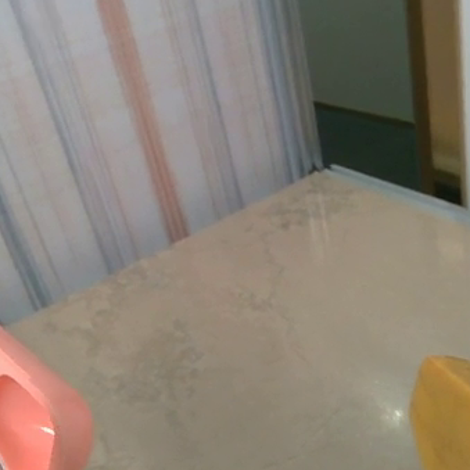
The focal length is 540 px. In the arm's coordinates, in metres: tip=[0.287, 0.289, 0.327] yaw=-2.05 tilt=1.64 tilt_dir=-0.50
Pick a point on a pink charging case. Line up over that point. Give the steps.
Pink charging case: at (35, 420)
Going straight down, the gripper lands: below the picture
Error right in the picture ≈ -0.037 m
Error up in the picture ≈ 0.010 m
Picture right, in the arm's axes = (cos(yaw), sin(yaw)) = (cos(-2.05), sin(-2.05)) = (-0.461, -0.887)
Picture up, in the arm's axes = (-sin(yaw), cos(yaw)) = (0.887, -0.461)
Move = error right * picture right + error up * picture up = -0.037 * (-0.461, -0.887) + 0.010 * (0.887, -0.461) = (0.026, 0.028) m
Goal = tip + move = (0.287, 0.289) + (0.026, 0.028) = (0.313, 0.317) m
Distance to move = sqrt(0.026^2 + 0.028^2) = 0.038 m
Already lined up (within 0.02 m)? 0.038 >= 0.02, so no
